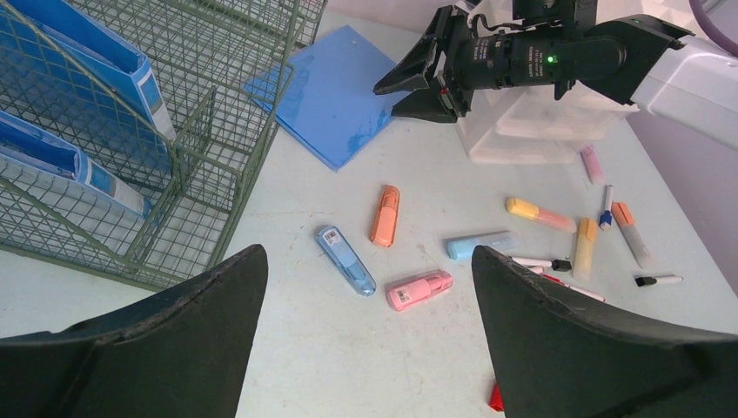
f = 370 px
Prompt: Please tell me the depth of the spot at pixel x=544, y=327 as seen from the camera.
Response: 0.088 m

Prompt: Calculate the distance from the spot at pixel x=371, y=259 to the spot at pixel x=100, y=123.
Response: 0.285 m

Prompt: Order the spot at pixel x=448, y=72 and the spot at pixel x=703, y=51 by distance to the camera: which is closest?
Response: The spot at pixel x=703, y=51

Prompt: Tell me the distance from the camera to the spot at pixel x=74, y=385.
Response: 0.055 m

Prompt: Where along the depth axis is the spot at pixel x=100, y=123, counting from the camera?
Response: 0.316 m

